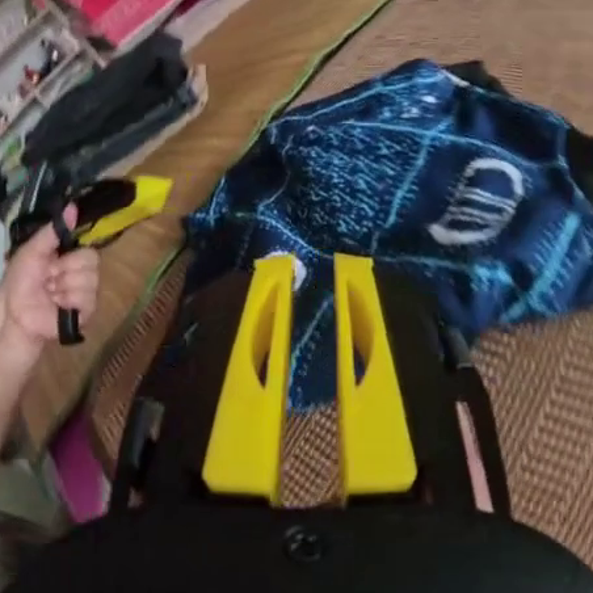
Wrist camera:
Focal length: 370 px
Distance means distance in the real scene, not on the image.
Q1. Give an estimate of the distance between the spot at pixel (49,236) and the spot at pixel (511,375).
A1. 0.376 meters.

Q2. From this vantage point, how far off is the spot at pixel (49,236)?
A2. 0.288 meters.

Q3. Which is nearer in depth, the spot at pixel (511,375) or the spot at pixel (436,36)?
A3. The spot at pixel (511,375).

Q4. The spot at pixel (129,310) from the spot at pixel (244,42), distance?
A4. 0.790 meters.

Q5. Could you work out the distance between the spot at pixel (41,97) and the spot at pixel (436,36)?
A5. 2.454 meters.

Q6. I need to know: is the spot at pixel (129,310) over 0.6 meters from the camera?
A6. Nope.

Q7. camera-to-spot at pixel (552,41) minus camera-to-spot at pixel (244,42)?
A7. -0.532 meters.

